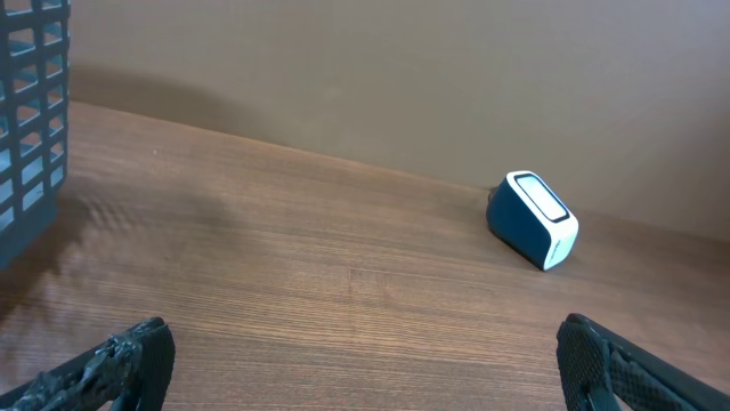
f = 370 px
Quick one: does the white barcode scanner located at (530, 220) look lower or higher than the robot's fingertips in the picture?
Higher
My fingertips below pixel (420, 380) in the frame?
No
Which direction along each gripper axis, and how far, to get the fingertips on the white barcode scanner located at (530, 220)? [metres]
right: 0.214 / down: 0.158 / forward: 0.356
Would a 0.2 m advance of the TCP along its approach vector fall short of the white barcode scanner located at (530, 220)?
Yes
